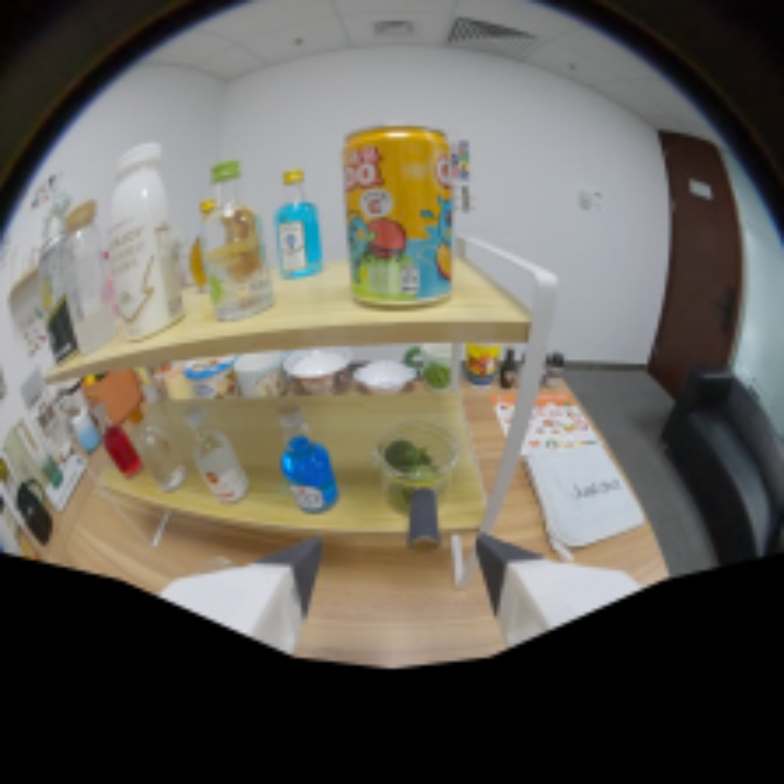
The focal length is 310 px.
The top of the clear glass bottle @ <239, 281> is 41.6 cm above the table.
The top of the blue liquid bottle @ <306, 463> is 25.0 cm above the table.
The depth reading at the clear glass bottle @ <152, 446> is 22.4 cm.
